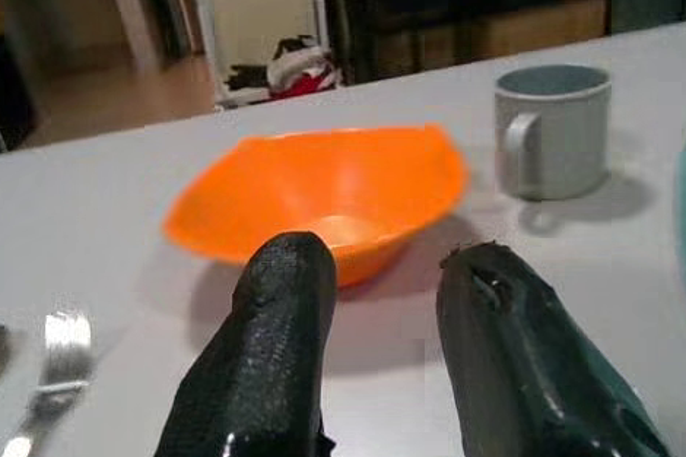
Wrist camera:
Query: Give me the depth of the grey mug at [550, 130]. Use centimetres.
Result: 38.1 cm
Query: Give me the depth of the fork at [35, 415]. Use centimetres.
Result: 29.5 cm
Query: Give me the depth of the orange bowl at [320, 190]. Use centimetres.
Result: 42.1 cm
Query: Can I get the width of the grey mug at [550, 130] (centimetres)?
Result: 7.4 cm
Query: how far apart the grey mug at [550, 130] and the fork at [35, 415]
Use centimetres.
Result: 34.0 cm
